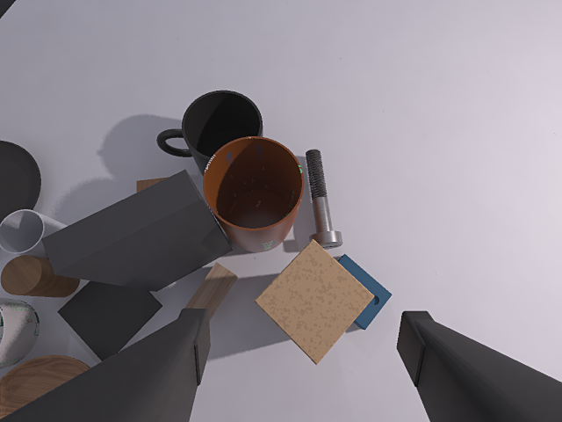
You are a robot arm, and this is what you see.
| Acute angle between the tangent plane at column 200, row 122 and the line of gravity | 0 deg |
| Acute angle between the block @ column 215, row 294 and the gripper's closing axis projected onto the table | 58 deg |
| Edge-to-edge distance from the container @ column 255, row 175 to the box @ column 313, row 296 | 3 centimetres |
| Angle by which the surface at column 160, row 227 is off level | 90 deg |
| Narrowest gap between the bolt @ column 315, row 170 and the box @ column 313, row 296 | 3 centimetres |
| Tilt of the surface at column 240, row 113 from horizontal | 90 deg |
